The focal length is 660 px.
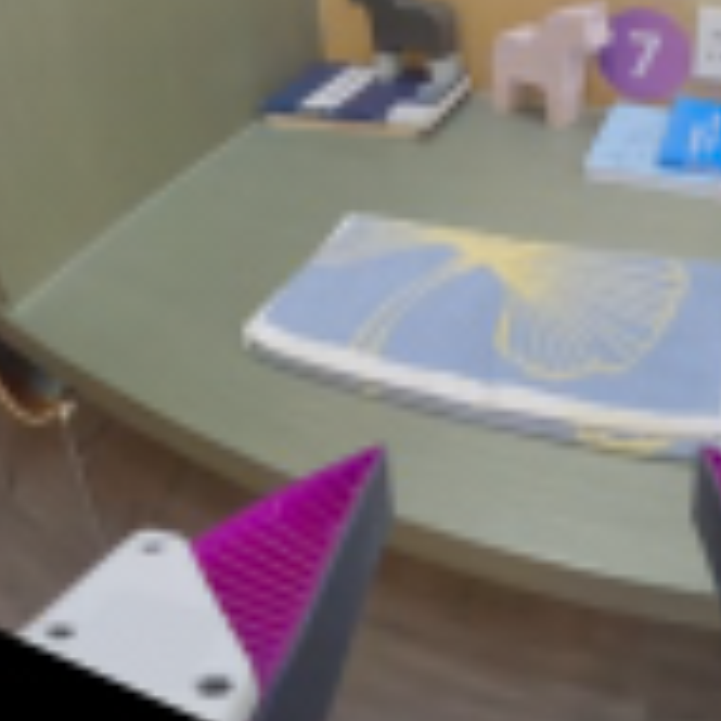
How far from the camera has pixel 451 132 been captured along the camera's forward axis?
0.74 metres

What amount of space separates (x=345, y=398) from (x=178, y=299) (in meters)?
0.20

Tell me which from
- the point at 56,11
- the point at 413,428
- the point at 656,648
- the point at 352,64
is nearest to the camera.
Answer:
the point at 413,428

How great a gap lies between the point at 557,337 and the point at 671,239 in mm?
180

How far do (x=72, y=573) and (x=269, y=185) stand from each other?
3.588 feet

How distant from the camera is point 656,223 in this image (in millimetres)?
549

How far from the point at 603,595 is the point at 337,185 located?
1.589 ft

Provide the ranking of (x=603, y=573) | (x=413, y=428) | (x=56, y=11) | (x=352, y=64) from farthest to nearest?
1. (x=352, y=64)
2. (x=56, y=11)
3. (x=413, y=428)
4. (x=603, y=573)

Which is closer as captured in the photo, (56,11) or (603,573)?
(603,573)

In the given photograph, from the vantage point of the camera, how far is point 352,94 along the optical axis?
0.78 metres

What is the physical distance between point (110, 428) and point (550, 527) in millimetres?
1447

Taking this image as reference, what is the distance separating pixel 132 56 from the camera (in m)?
0.62

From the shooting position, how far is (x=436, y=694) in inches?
40.90

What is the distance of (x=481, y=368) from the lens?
0.44 m

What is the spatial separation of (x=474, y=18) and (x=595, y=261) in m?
0.43

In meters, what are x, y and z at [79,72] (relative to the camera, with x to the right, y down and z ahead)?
(-0.293, -0.255, 0.569)

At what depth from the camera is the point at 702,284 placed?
45.8cm

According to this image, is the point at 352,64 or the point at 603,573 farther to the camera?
the point at 352,64

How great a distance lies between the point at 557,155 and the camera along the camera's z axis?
0.67 m

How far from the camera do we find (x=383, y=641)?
113.1cm

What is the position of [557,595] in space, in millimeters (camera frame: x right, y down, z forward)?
(107, 145, 368)

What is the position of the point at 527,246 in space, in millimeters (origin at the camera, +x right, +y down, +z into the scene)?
(138, -94, 536)
